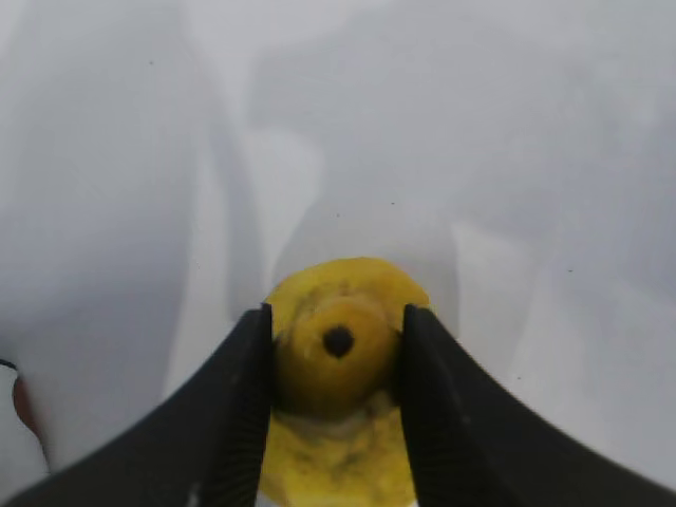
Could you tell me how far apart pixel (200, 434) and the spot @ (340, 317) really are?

1.5 inches.

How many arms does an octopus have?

Eight arms

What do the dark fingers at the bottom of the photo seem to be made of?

They seem to be made of black plastic or rubber.

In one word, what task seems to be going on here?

Grasping

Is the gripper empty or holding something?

Holding something

